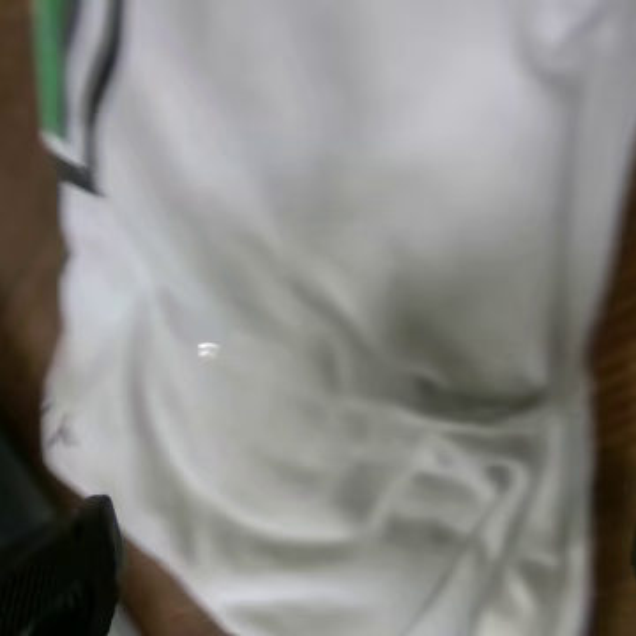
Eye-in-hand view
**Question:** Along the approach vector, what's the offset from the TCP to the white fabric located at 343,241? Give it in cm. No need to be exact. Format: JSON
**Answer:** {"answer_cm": 3}

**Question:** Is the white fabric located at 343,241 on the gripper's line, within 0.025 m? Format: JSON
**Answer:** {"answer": false}

